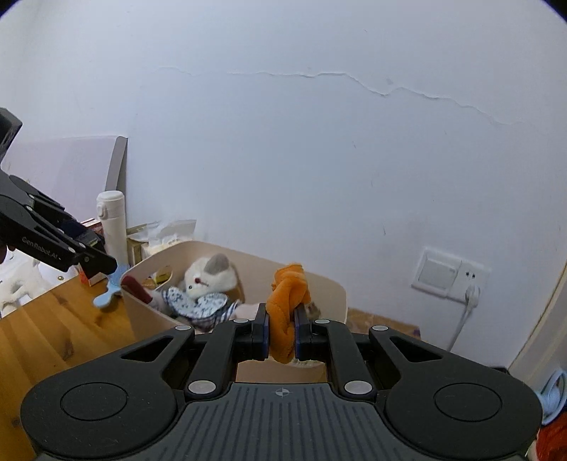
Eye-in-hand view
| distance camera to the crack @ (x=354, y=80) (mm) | 396 |
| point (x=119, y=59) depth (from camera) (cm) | 53.9 |
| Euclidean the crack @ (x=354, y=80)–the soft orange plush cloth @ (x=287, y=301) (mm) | 451 |
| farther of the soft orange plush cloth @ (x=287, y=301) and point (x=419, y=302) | point (x=419, y=302) |
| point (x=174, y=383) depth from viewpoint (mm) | 63 |
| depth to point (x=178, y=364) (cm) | 6.9 |
